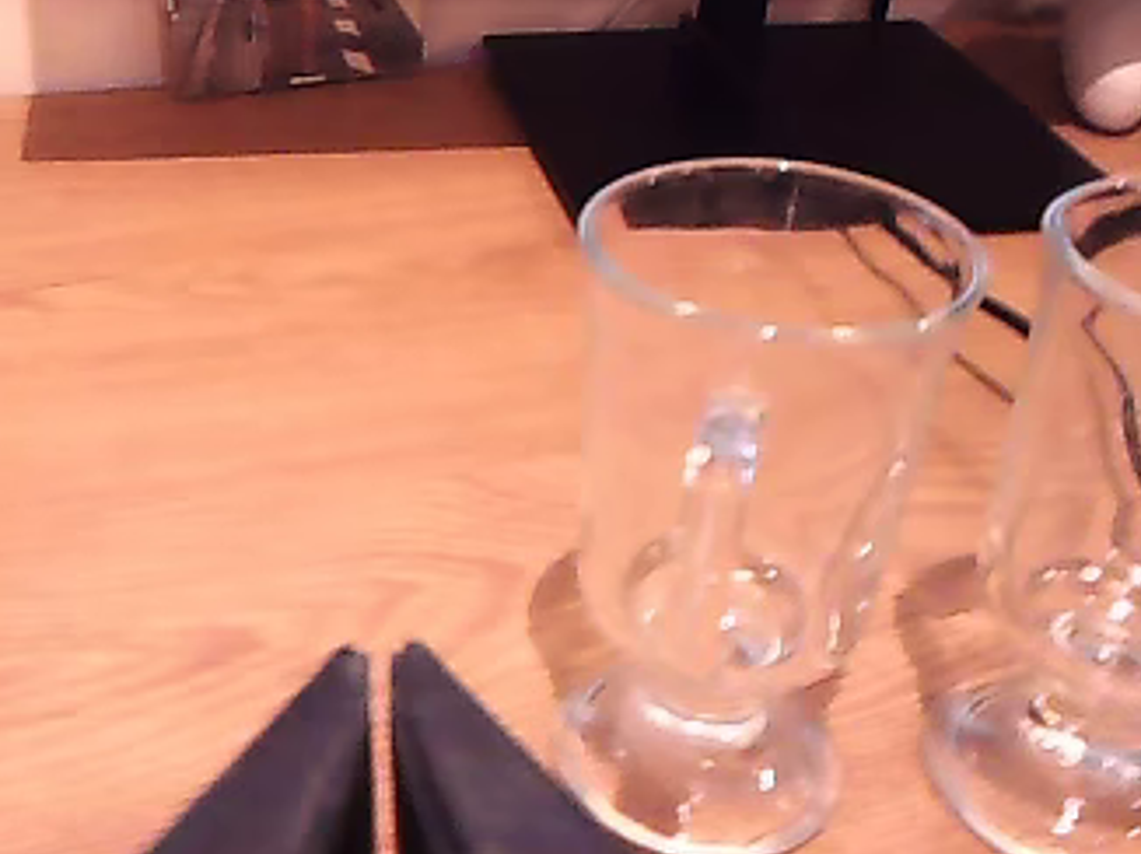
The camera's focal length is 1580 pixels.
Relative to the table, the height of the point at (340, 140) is 0.000 m.
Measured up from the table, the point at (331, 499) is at 0.000 m.
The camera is 0.219 m above the table.
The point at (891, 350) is 0.106 m above the table.
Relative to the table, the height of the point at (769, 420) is 0.093 m.
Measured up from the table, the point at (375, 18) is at 0.021 m.
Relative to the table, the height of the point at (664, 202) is 0.108 m.
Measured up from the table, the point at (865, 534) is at 0.069 m.
